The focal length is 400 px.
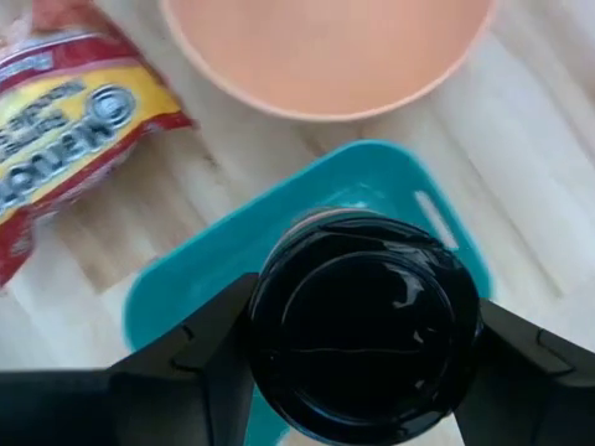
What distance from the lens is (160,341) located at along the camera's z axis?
6.9 cm

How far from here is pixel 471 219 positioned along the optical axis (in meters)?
0.233

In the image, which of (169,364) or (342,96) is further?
(342,96)

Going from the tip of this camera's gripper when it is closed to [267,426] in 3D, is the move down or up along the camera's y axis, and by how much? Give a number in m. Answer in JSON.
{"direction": "down", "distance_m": 0.082}

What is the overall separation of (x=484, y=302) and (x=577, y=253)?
0.629ft

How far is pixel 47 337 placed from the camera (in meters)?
0.245

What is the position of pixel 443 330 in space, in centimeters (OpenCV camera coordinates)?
(2.6, 1.9, 7.2)

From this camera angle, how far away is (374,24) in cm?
22.5

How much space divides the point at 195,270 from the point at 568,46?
25.4 cm

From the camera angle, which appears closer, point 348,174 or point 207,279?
point 348,174

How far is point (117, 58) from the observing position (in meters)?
0.204

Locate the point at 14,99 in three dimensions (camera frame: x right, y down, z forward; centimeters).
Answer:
(-13.5, -5.9, 19.5)

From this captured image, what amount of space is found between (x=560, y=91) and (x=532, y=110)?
0.068 feet

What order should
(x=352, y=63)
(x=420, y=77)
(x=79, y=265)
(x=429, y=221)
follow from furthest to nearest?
1. (x=79, y=265)
2. (x=352, y=63)
3. (x=429, y=221)
4. (x=420, y=77)

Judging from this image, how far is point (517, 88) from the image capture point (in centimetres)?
23.4

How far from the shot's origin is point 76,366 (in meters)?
0.244

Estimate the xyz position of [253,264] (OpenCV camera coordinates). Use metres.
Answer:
(-0.026, 0.024, 0.235)

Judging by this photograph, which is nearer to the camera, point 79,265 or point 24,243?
point 24,243

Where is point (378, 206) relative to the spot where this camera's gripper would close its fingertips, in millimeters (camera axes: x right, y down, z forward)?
(33, -29, 122)

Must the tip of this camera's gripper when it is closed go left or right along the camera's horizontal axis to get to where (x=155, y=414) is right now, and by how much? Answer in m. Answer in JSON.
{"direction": "left", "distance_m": 0.030}

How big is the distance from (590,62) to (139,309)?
285 mm

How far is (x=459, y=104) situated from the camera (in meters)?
0.236

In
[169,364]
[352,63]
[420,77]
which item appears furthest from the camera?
[352,63]

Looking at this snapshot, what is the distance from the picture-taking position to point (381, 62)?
217 mm

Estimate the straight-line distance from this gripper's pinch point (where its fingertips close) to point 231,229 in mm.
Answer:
101

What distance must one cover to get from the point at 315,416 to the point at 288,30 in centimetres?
21.5

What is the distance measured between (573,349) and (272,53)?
0.689ft
